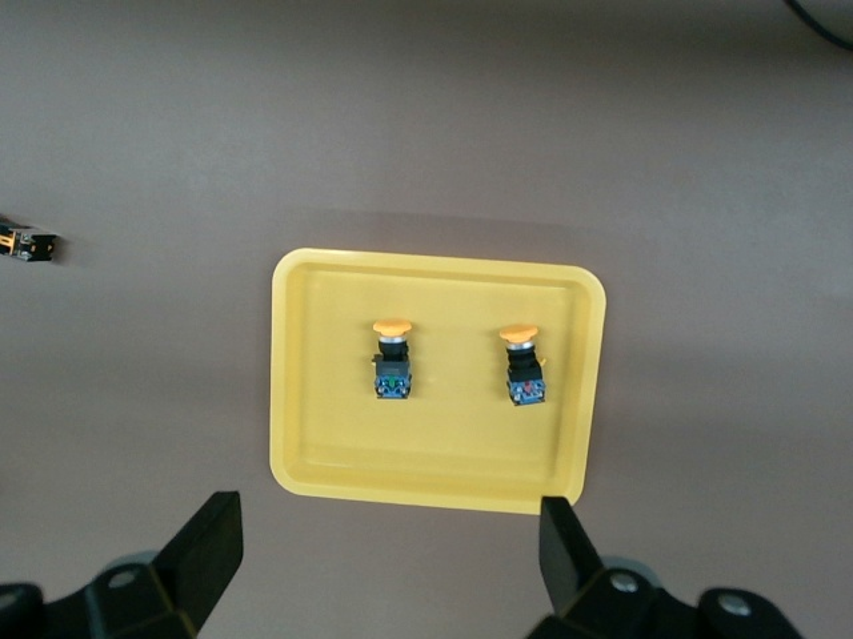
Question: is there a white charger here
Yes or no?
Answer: No.

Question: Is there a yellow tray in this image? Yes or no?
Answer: Yes.

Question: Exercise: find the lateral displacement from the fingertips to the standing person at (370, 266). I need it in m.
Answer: I don't see the standing person anywhere in the frame.

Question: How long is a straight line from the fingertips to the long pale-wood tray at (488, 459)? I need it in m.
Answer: The camera can't see the long pale-wood tray from here.

